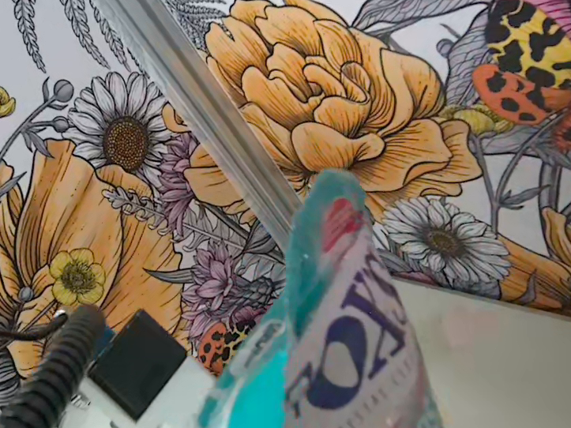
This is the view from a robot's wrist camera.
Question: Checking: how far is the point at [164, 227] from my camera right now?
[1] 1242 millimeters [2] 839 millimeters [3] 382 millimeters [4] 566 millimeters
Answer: [4] 566 millimeters

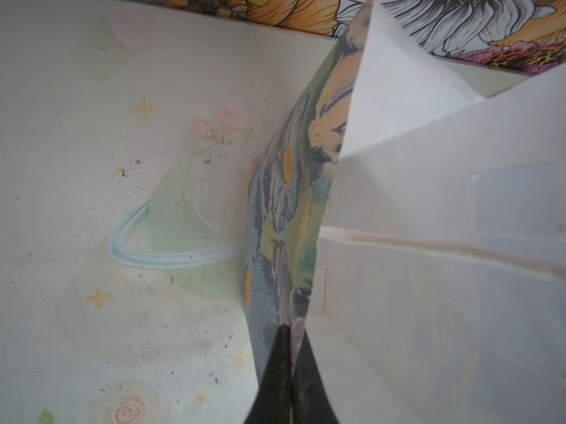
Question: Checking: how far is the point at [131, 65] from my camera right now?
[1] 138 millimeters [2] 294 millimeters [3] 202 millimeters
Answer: [2] 294 millimeters

